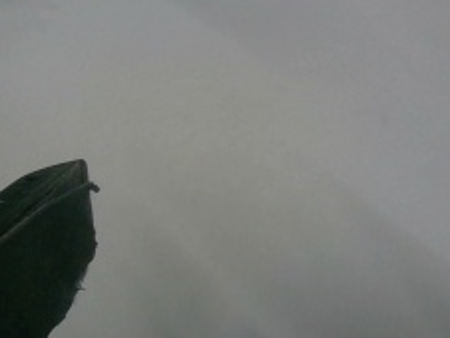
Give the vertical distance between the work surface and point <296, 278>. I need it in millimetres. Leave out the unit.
0

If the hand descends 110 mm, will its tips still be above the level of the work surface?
No.

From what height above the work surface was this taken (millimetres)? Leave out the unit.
154

